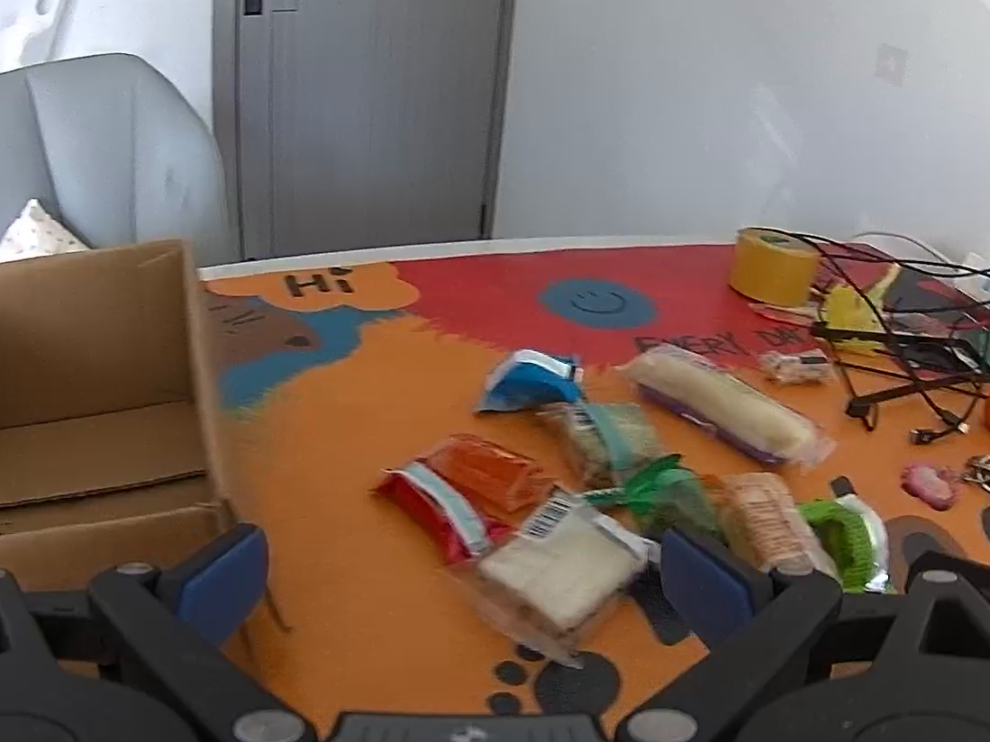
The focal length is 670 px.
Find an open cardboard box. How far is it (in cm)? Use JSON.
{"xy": [26, 402], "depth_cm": 31.4}
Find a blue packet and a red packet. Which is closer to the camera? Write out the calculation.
Blue packet: at (529, 379), depth ≈ 37.4 cm
Red packet: at (464, 482), depth ≈ 30.9 cm
Comparison: 30.9 < 37.4
Closer: red packet
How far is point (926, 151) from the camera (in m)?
0.72
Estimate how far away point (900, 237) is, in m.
0.73
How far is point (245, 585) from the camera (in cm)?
12.0
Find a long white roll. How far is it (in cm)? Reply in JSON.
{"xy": [719, 402], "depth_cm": 37.1}
